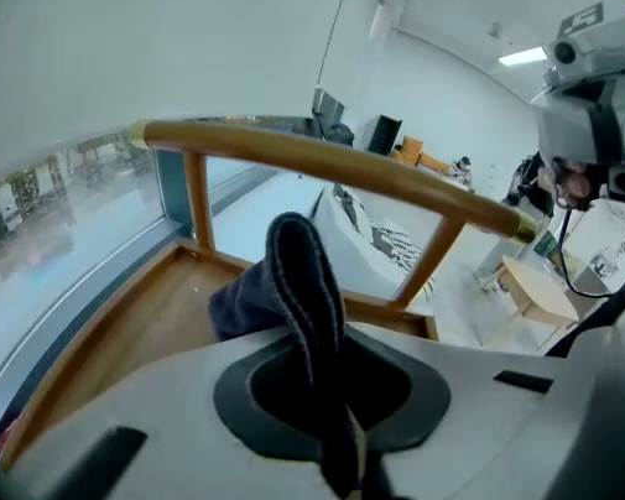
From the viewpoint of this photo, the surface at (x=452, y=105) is 215 cm away.
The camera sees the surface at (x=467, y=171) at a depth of 266 cm.
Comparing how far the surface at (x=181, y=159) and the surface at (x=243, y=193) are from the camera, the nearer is the surface at (x=181, y=159).
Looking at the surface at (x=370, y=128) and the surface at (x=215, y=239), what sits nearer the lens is the surface at (x=215, y=239).
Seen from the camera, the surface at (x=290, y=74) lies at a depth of 53 cm.
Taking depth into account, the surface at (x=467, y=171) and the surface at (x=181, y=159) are 413 cm apart.
